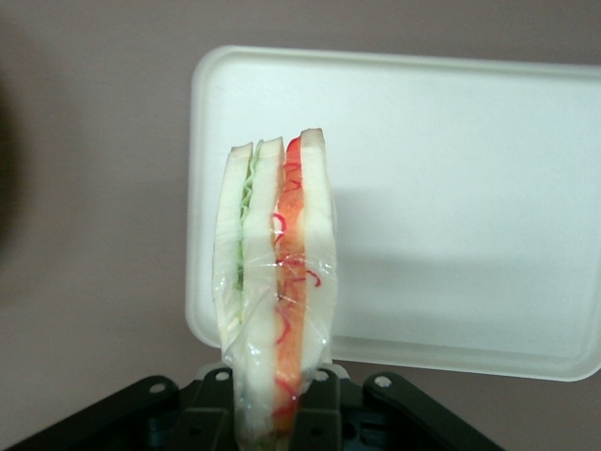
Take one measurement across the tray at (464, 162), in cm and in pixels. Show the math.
Real span ≈ 27.2 cm
Edges: (388, 362), (406, 56)
Apparent span = √((406 - 388)² + (362 - 56)²) = 307 px
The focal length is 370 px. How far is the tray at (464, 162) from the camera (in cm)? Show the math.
Depth = focal length · real span / apparent span = 370 · 27.2 / 307 = 32.8 cm
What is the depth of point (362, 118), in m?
0.31
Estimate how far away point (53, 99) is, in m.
0.33
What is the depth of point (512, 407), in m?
0.34
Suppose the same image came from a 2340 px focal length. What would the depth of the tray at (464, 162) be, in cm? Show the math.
Depth = focal length · real span / apparent span = 2340 · 27.2 / 307 = 207.3 cm
